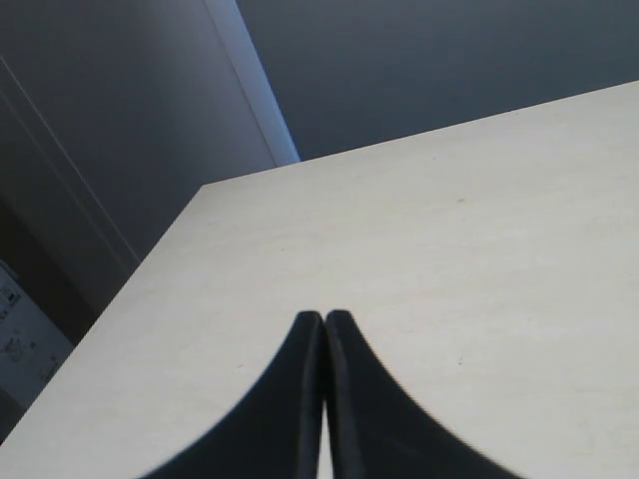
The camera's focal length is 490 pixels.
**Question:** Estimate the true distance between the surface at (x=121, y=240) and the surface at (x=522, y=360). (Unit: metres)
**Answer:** About 1.265 metres

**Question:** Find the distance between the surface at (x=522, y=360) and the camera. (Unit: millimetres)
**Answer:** About 324 millimetres

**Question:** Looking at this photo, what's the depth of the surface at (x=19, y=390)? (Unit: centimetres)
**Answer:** About 106.5 centimetres

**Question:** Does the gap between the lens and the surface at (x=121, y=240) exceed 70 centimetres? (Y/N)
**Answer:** Y

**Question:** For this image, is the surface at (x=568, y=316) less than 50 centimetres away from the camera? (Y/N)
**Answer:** Y

